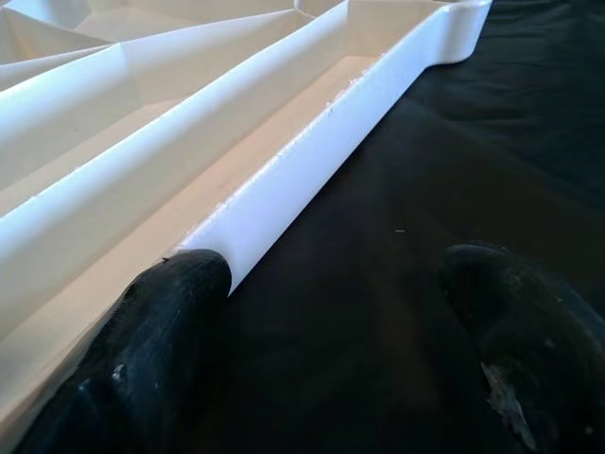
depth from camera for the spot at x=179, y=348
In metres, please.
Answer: 0.071 metres.
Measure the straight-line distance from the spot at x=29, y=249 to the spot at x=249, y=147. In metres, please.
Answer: 0.088 metres.
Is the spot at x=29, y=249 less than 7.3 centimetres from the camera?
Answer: No.
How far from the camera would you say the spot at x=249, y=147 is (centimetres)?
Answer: 16.4 centimetres.
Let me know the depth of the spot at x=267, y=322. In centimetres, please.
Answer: 11.1 centimetres.
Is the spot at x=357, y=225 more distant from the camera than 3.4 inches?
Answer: Yes.
